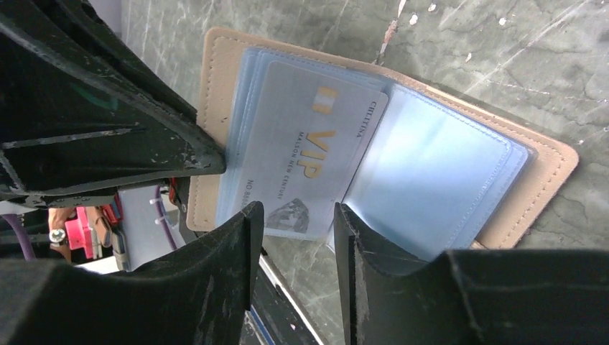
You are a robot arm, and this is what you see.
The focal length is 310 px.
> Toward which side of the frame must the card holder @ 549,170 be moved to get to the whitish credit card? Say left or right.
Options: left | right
left
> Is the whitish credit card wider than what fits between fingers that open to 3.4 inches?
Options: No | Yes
No
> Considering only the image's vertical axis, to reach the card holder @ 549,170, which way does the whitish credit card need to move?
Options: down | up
down
